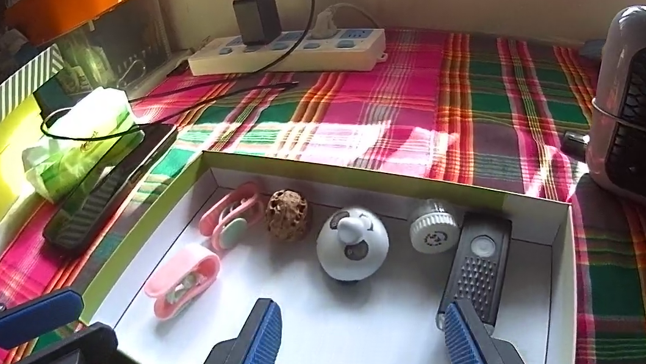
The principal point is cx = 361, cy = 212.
1. Estimate the camera-relative 3D coordinates of the round button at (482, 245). Units: m. Axes: x right, y up, z backward.
(0.061, -0.016, -0.179)
2. In the camera's frame, with x right, y up, z backward, what is the (x, y, z) position of the brown wrinkled walnut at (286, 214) in m?
(-0.040, -0.001, -0.206)
